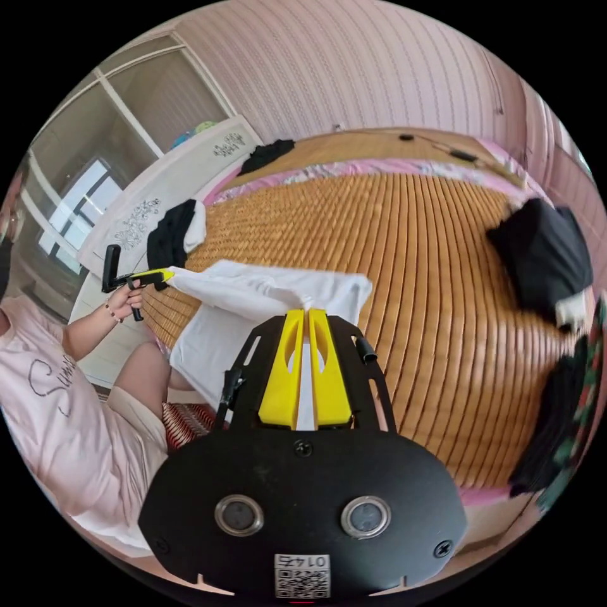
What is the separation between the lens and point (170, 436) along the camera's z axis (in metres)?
0.330

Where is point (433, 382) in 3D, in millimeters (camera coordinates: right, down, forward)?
(197, 110, 215)

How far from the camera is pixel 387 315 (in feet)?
0.956

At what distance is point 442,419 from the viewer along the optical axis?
0.185 meters

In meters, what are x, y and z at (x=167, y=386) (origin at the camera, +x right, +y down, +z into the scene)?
(-0.491, 0.272, 0.487)

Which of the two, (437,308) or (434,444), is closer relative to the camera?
(434,444)

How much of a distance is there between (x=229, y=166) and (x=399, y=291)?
68.94 inches

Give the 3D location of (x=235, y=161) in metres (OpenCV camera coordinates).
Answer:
(-0.634, -1.363, 1.217)

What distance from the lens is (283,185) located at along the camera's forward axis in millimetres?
724

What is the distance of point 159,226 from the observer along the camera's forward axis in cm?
62.5

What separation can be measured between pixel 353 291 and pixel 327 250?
5.92 inches

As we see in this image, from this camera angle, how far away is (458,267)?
0.903 feet

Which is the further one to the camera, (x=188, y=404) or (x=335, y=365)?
(x=188, y=404)

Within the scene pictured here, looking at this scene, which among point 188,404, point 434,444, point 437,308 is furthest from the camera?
point 188,404

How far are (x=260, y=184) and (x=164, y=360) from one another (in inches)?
39.15

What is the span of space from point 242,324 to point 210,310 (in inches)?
5.48

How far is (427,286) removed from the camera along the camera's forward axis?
0.946 ft

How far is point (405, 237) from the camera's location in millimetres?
353

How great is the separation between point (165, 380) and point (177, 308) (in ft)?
0.868

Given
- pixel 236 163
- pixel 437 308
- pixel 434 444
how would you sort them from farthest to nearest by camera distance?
pixel 236 163, pixel 437 308, pixel 434 444

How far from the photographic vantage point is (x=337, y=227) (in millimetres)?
445

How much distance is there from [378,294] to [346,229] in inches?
8.53

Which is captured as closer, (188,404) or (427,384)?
(427,384)
